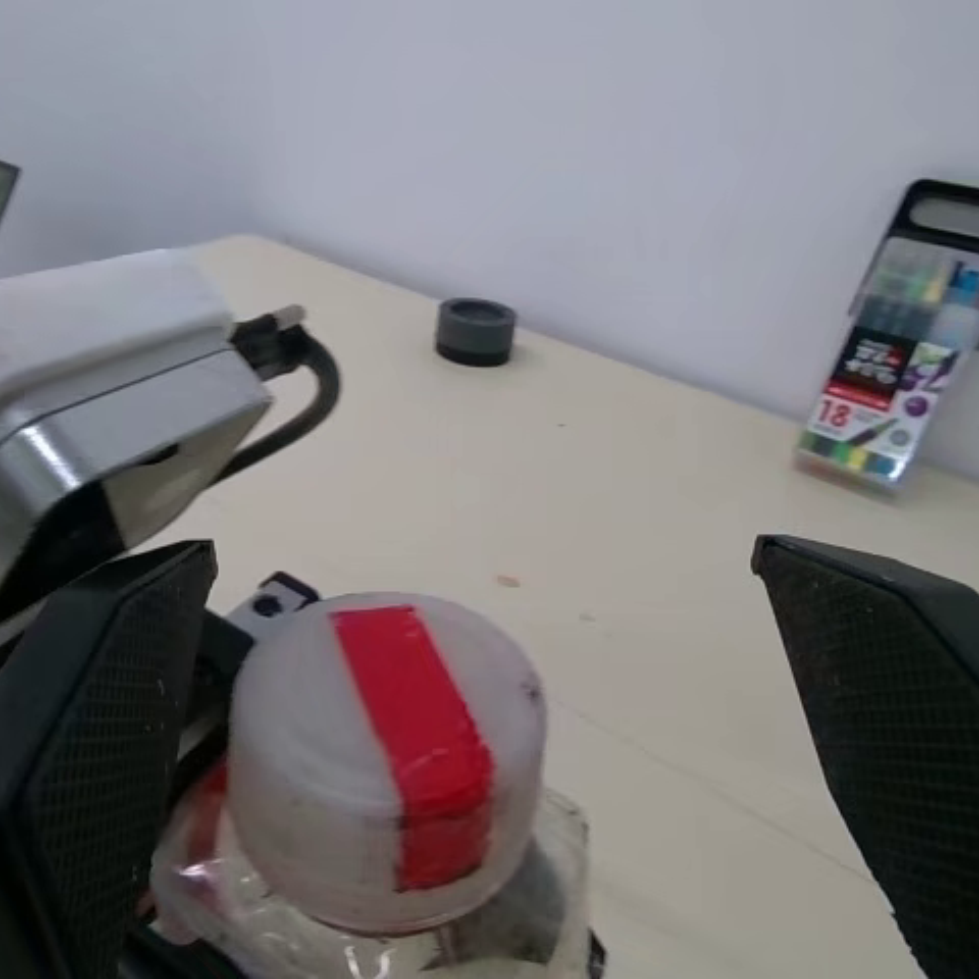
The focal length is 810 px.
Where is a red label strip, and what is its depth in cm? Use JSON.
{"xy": [441, 763], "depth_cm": 8.6}
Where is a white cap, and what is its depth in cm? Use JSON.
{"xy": [390, 714], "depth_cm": 9.0}
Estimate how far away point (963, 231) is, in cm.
50.3
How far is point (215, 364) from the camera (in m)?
0.11
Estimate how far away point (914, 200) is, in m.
0.51
